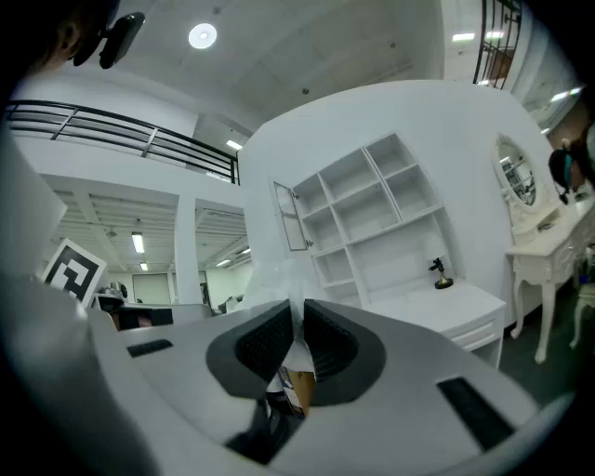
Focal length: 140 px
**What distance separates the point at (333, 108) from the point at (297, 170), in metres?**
0.975 m

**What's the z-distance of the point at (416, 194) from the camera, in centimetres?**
91.6 cm

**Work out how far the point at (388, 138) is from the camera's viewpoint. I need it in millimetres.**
856 mm

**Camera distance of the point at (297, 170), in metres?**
1.671 m

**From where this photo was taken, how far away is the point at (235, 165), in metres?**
2.995 m

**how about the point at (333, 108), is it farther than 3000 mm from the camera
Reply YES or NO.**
NO

